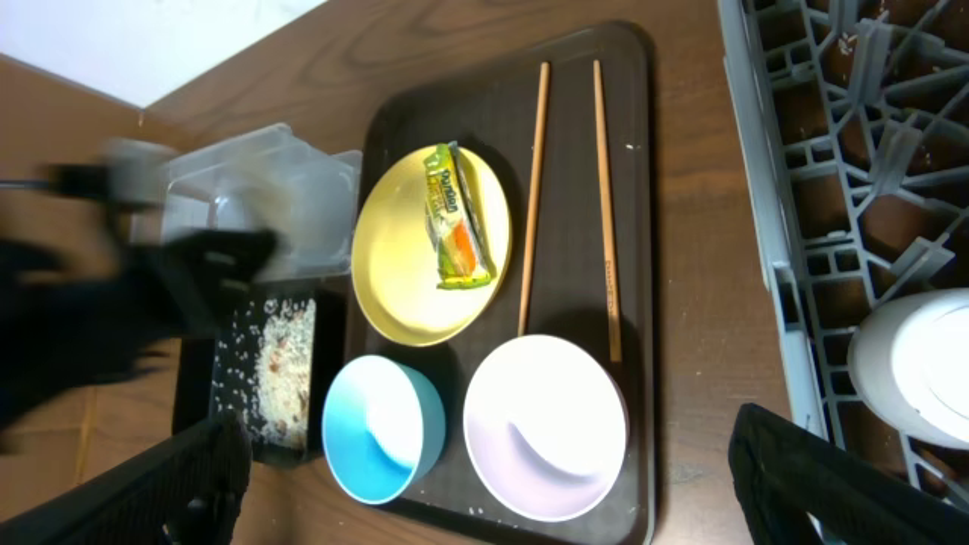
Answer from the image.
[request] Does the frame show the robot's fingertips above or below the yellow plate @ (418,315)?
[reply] below
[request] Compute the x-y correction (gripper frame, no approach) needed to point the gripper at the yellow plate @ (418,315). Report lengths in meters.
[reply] left by 0.059 m and down by 0.157 m
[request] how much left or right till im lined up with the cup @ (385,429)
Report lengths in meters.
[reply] left by 0.090 m
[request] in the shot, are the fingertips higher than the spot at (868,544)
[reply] yes
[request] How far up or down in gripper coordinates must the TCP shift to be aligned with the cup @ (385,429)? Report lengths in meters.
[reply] down by 0.252 m
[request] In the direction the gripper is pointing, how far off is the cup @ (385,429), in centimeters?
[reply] 28.1 cm
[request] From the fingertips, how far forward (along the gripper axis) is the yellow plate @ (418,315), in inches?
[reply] 12.8 in
